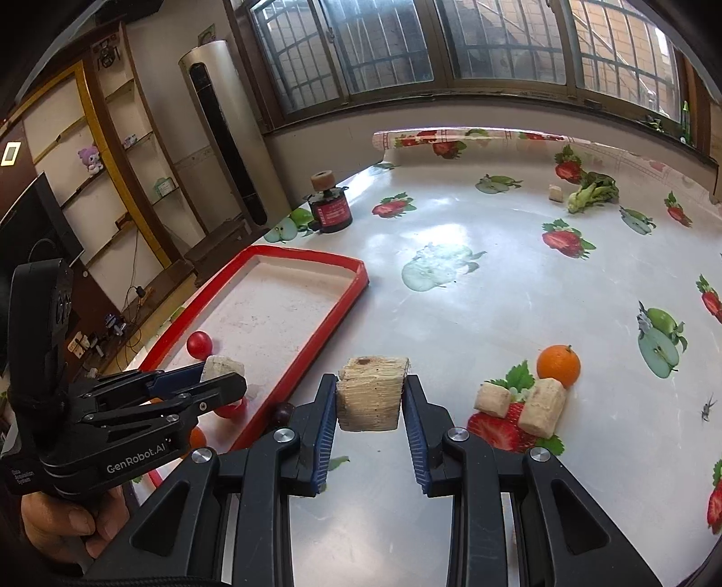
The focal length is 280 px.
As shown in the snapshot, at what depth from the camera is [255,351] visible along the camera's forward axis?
268 millimetres

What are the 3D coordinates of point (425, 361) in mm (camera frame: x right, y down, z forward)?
(46, 41, 220)

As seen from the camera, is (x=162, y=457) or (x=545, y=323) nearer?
(x=162, y=457)

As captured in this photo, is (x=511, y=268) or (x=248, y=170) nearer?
(x=511, y=268)

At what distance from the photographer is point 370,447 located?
0.594ft

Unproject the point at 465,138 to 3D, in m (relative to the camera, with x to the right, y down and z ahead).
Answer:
(0.178, -0.317, 0.419)

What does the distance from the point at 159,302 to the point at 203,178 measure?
39.63 inches

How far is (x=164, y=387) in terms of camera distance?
0.152 meters

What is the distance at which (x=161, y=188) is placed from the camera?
1.382 m

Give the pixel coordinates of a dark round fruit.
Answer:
[283, 412]

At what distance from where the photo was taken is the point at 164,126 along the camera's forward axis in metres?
1.224

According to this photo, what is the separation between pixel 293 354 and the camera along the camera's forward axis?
25.6 centimetres

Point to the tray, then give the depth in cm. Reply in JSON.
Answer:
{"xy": [316, 334], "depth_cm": 23.0}

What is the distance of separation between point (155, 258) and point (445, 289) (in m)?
2.153

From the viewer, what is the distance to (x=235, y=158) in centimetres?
149.8

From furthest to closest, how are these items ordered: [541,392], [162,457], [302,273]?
[302,273] > [541,392] > [162,457]

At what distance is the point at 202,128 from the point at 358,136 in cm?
121.0

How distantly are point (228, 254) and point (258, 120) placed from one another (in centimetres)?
121.8

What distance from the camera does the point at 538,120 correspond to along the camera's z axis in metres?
0.811
